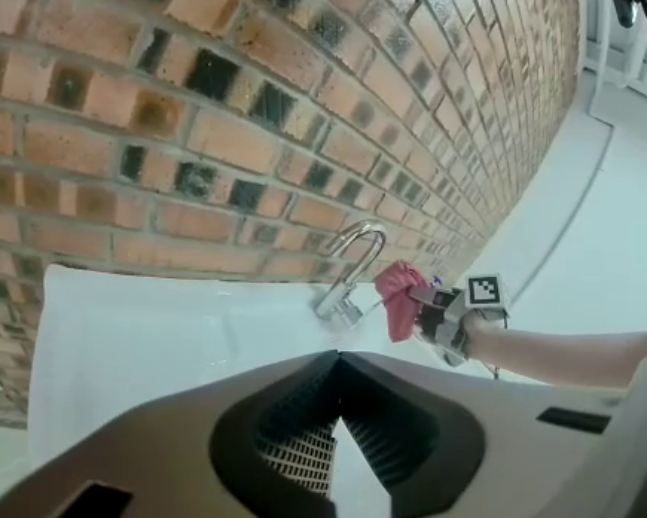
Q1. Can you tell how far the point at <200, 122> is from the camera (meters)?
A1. About 0.211m.

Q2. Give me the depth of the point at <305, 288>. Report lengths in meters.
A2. About 0.516m.

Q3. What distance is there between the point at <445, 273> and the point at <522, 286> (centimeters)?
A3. About 66.0cm.

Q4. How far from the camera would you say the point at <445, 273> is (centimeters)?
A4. About 114.7cm.

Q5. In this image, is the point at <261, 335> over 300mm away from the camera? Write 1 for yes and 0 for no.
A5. 1

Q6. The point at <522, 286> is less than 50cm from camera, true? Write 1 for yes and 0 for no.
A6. 0

